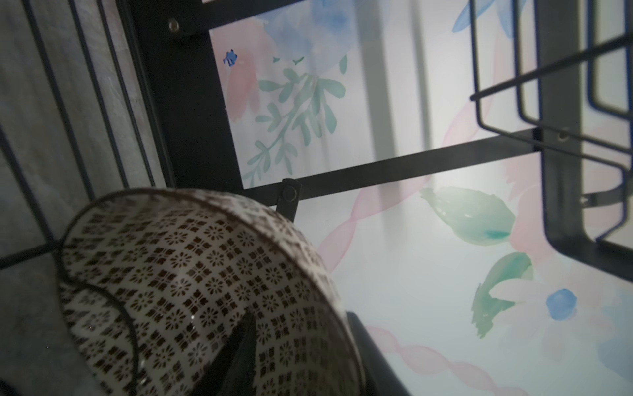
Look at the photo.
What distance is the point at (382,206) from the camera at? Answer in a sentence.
Its depth is about 21.1 cm.
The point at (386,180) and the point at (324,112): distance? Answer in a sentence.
They're about 10.3 cm apart.
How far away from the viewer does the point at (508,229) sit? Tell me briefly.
Close to 20.6 cm.
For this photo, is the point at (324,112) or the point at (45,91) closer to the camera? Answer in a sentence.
The point at (45,91) sits closer.
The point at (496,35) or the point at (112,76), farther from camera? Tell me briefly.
The point at (496,35), I'd say.
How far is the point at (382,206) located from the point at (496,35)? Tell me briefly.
Just about 15.9 cm.
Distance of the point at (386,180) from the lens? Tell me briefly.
12.3 cm, roughly.
